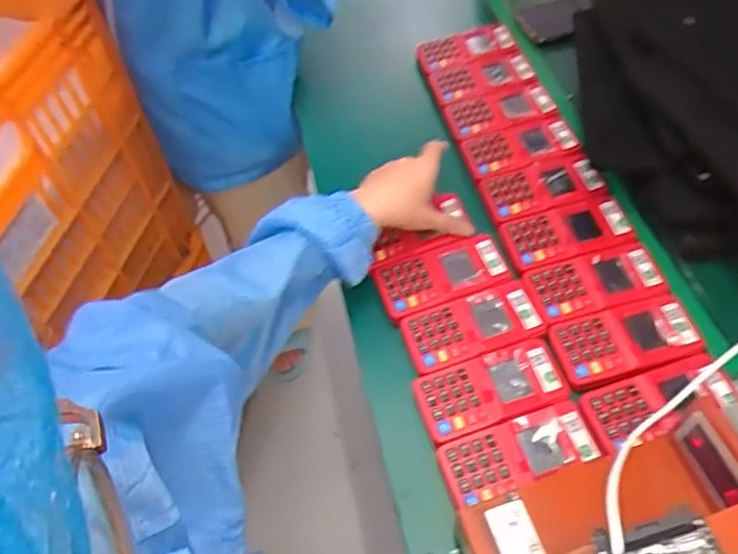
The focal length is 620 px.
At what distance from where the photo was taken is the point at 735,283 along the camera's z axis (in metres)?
0.553

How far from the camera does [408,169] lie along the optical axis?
576 mm

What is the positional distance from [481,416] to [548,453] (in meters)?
0.060

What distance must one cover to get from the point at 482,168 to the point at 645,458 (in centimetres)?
34.4

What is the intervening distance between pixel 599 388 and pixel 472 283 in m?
0.144

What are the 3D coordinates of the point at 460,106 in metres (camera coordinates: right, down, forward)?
(0.105, -0.197, 0.722)

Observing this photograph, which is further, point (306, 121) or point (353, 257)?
point (306, 121)

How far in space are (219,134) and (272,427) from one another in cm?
66.1

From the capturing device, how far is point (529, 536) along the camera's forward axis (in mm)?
420

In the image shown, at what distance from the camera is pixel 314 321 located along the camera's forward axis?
135.0 cm

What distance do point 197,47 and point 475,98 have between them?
1.079 ft

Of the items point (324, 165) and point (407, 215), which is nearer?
point (407, 215)

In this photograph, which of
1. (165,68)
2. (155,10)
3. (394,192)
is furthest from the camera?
(165,68)

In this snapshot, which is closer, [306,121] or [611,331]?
[611,331]

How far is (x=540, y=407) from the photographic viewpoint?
0.512m

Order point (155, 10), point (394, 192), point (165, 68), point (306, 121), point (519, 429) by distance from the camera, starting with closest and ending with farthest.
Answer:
point (519, 429)
point (394, 192)
point (155, 10)
point (165, 68)
point (306, 121)

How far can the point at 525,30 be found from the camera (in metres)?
0.780

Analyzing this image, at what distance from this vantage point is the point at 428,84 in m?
0.750

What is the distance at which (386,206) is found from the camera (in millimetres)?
572

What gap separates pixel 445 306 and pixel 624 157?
22.1 centimetres

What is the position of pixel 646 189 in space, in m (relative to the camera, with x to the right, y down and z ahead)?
(0.259, -0.082, 0.583)

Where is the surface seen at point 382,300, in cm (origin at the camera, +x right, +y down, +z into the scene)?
(1.2, 2.2, 59.2)

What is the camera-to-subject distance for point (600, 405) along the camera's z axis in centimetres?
51.2
